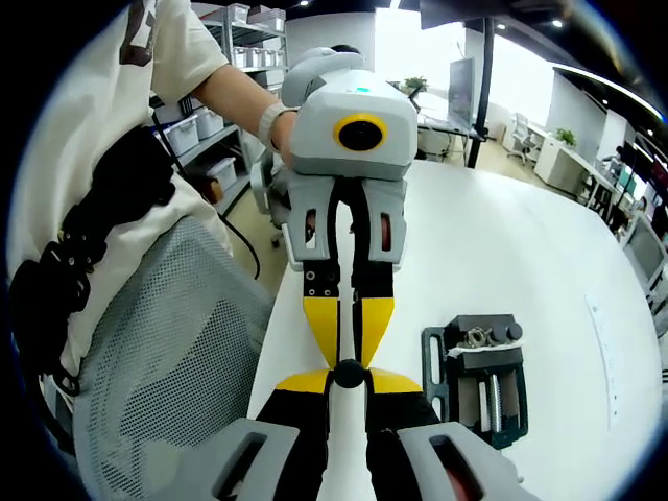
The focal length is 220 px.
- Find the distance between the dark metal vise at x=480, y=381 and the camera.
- 7.2in
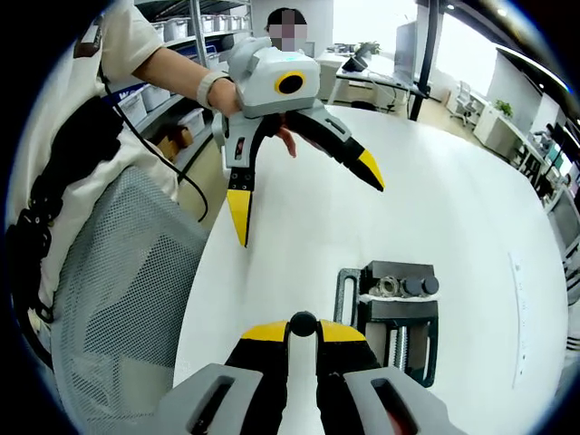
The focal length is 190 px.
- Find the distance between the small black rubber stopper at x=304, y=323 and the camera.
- 4.6in
